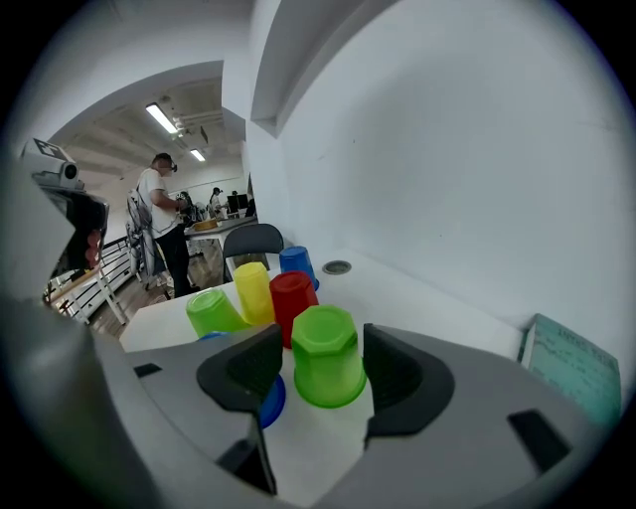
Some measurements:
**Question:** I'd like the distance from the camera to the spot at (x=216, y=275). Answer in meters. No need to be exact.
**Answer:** 2.04 meters from the camera.

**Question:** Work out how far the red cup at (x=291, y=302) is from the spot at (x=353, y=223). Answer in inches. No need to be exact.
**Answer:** Best guess: 12 inches.

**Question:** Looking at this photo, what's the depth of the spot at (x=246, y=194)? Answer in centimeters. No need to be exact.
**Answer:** The depth is 438 centimeters.

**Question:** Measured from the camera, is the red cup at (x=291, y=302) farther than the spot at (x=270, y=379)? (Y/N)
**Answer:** Y

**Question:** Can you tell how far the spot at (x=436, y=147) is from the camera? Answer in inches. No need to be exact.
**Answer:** Depth: 6 inches.

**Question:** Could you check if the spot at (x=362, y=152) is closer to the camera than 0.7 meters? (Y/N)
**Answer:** Y

